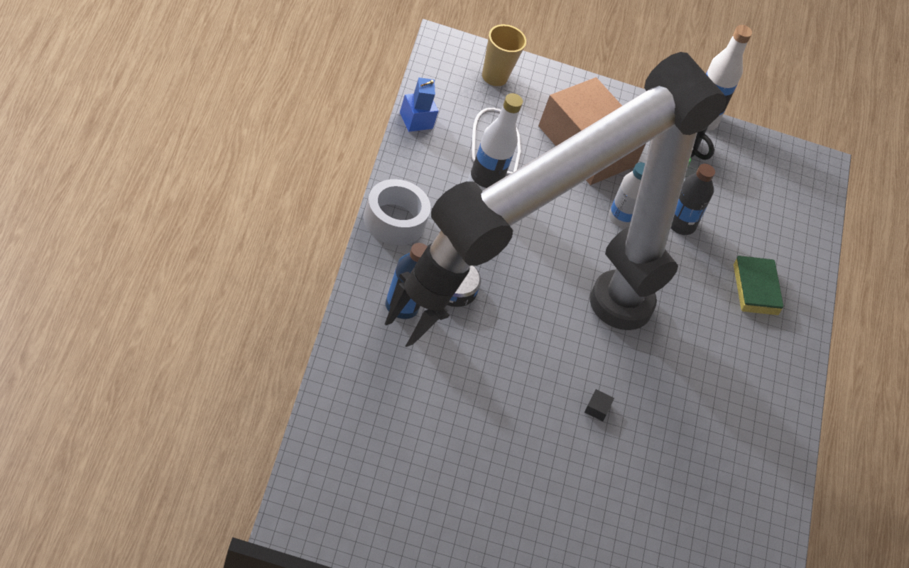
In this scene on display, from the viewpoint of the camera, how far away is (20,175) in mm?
4213

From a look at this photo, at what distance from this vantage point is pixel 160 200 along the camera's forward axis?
13.958 feet

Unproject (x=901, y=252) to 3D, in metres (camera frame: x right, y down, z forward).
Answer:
(1.017, -0.072, 4.650)

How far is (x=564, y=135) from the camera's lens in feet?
12.000

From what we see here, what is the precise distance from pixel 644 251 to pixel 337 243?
3.671 feet

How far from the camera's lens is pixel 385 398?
324.9cm

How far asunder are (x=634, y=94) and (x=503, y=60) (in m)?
0.285

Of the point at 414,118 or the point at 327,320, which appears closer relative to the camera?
the point at 327,320

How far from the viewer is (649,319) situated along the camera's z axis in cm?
347.1

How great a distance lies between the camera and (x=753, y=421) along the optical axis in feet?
11.119

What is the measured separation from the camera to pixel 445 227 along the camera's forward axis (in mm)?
2949

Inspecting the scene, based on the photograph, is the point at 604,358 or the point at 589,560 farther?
the point at 604,358

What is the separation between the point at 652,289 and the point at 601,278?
0.111 meters

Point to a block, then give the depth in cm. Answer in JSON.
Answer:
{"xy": [599, 405], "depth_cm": 331.1}

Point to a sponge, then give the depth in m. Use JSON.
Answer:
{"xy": [758, 285], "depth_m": 3.550}

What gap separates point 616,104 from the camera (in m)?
3.674

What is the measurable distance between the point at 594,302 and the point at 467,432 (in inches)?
14.29

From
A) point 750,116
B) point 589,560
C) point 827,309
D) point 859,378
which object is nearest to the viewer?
point 589,560

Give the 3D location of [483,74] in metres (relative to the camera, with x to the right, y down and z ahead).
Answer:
(0.053, -0.385, 3.752)
